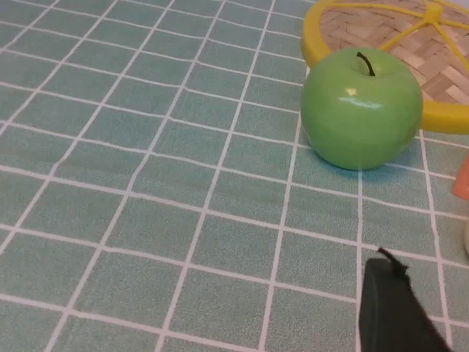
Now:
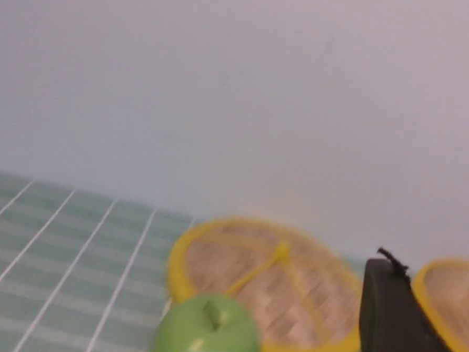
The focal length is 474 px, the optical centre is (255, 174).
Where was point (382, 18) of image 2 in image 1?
out of view
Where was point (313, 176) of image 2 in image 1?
out of view
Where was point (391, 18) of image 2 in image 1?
out of view
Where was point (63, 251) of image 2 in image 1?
[196, 21]
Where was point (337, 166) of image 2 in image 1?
out of view
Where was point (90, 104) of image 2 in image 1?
out of view
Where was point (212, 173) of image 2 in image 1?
out of view
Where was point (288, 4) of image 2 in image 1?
out of view
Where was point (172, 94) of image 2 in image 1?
out of view
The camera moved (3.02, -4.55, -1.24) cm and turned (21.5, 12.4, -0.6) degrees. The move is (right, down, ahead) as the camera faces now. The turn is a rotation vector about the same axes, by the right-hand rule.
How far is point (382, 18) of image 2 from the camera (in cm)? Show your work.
Same point in image 1: out of view, so can't triangulate
Depth ≈ 44.0 cm
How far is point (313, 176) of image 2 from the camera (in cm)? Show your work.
Same point in image 1: out of view, so can't triangulate
Depth ≈ 51.6 cm
